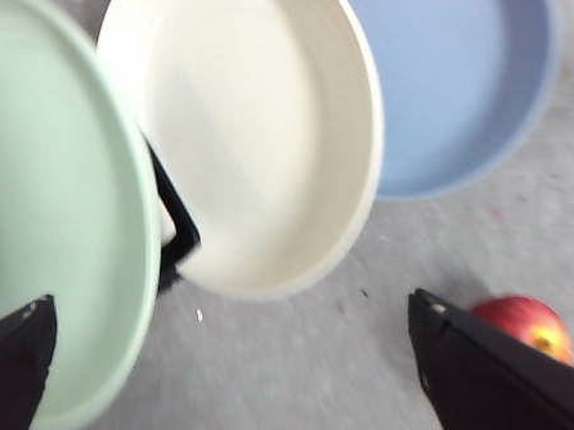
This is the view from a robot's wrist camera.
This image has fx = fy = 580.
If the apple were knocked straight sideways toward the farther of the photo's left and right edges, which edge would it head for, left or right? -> Left
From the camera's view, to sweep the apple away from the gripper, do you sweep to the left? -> No
